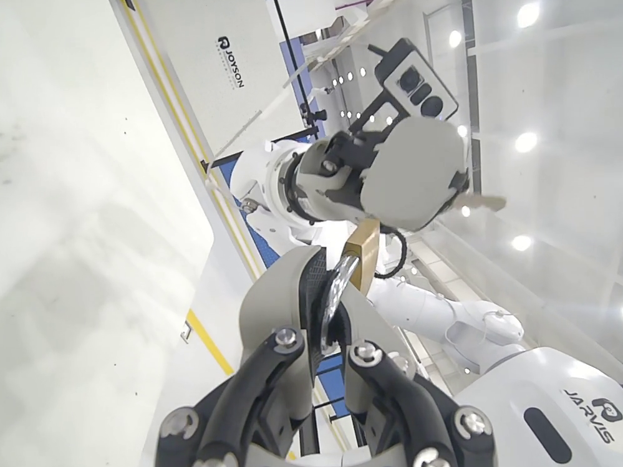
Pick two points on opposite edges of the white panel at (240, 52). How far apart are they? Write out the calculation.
Actual span ≈ 94.4 cm
Edges: (177, 75), (277, 40)
Apparent span = sqrt((277 - 177)^2 + (75 - 40)^2) = 106 px
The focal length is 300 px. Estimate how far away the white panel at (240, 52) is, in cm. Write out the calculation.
Distance = focal length * actual span / apparent span = 300 * 94.4 / 106 = 267.2 cm
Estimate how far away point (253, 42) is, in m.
2.51
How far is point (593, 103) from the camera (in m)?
5.61
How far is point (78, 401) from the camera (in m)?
0.24
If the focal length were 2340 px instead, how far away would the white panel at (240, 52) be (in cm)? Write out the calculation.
Distance = focal length * actual span / apparent span = 2340 * 94.4 / 106 = 2083.9 cm
